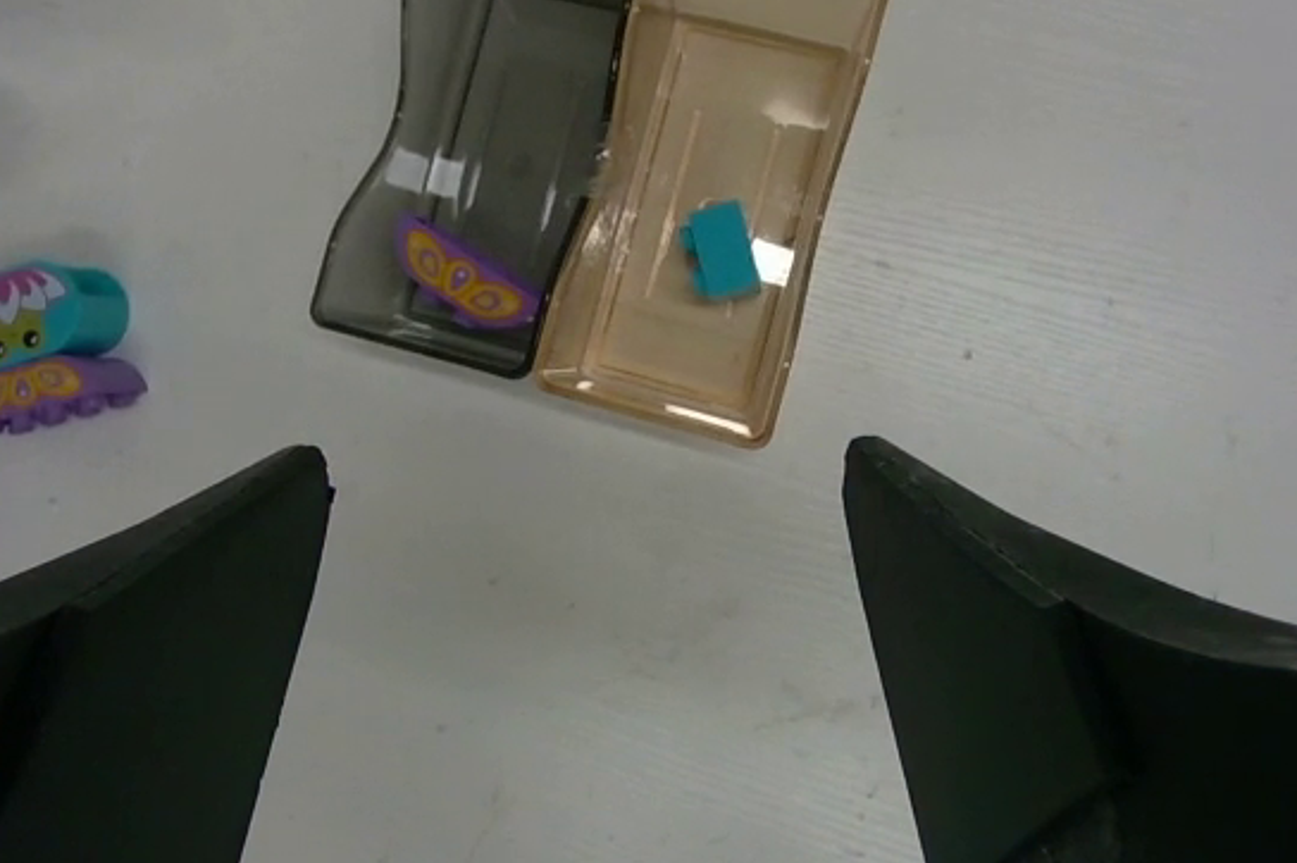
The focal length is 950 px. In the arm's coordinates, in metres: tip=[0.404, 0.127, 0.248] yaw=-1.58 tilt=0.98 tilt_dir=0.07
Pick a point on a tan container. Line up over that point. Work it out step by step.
Tan container: at (673, 370)
Spot straight below the gripper: (675, 446)
Gap right in the image ≈ 0.001 m
Gap up in the image ≈ 0.029 m
Image right, in the arm's axes = (cos(yaw), sin(yaw)) = (cos(-1.58), sin(-1.58)) = (-0.009, -1.000)
Image up, in the arm's axes = (-sin(yaw), cos(yaw)) = (1.000, -0.009)
Move = gap right · image right + gap up · image up = 0.001 · (-0.009, -1.000) + 0.029 · (1.000, -0.009) = (0.029, -0.001) m
New position = tip + move = (0.404, 0.127) + (0.029, -0.001) = (0.433, 0.126) m
Distance to move = √(0.029² + (-0.001)²) = 0.029 m
Lined up before the move (within 0.02 m)? 0.029 ≥ 0.02, so no
